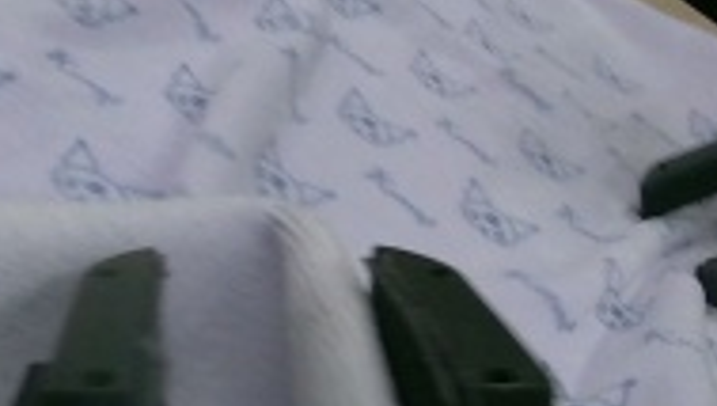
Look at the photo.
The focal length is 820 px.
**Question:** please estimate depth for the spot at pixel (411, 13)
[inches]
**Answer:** ~14.9 inches

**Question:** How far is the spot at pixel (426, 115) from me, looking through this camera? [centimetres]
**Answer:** ~32.0 centimetres

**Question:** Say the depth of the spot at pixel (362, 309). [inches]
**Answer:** ~4.1 inches

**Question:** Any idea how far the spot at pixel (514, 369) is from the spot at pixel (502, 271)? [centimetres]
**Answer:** ~18.8 centimetres

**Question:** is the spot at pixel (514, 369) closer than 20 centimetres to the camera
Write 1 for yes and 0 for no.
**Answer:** 1

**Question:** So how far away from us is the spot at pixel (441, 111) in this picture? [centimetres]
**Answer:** ~32.7 centimetres

